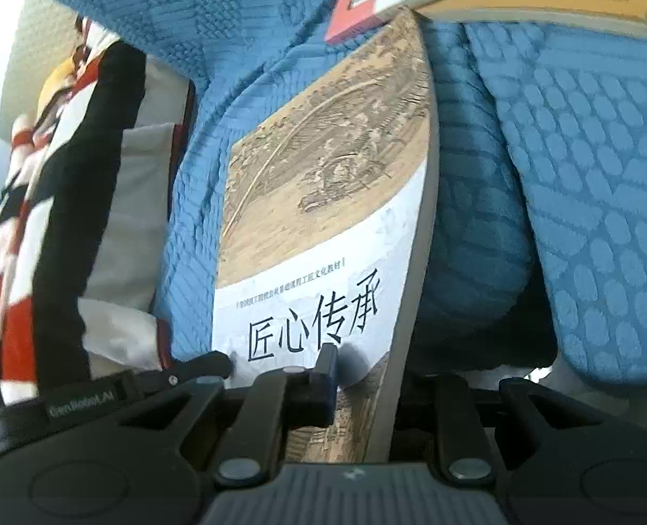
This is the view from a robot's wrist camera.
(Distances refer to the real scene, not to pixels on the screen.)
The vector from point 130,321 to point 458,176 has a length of 32.5 centimeters.
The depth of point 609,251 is 11.4 centimeters.
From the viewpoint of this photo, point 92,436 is 5.9 centimeters away.
